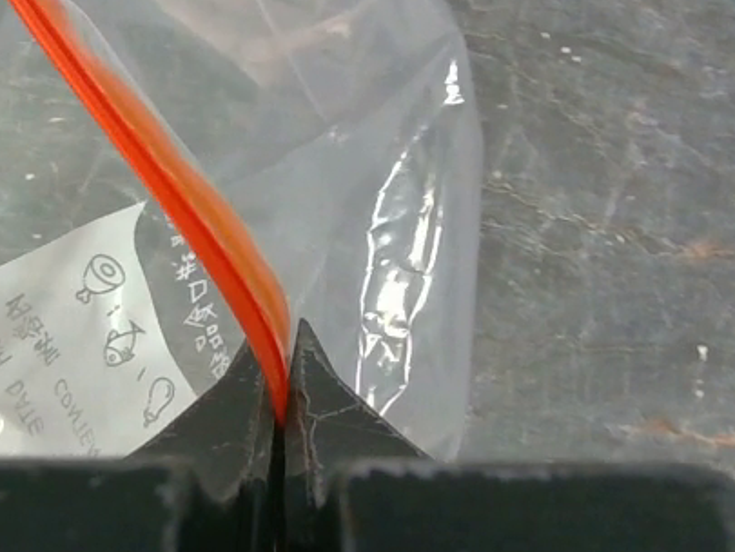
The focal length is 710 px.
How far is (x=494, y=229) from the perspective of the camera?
36.3 cm

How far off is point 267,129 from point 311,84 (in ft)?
0.096

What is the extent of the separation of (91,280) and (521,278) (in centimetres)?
21.1

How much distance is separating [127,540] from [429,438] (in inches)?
13.38

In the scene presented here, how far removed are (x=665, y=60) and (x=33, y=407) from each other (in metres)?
0.354

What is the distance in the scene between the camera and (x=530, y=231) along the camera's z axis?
370mm

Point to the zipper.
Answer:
[118, 128]

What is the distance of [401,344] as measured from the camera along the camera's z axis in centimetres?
34.3

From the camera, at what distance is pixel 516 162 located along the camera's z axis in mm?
362

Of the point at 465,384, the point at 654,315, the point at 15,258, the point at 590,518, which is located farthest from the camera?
the point at 654,315

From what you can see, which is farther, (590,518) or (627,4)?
(627,4)

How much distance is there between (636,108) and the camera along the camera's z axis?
1.247ft

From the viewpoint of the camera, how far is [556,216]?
373 millimetres

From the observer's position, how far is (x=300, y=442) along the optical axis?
87mm

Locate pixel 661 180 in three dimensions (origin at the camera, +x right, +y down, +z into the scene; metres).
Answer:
(0.155, -0.051, 0.391)

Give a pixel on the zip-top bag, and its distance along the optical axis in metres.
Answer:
(327,120), 0.325 metres

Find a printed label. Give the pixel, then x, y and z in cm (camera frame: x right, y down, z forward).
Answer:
(82, 336), at (-12.2, 2.6, 29.4)

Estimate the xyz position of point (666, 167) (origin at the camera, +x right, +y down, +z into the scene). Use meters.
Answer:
(0.158, -0.058, 0.391)

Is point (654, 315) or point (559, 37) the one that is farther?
point (654, 315)

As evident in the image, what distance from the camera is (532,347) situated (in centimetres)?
37.9
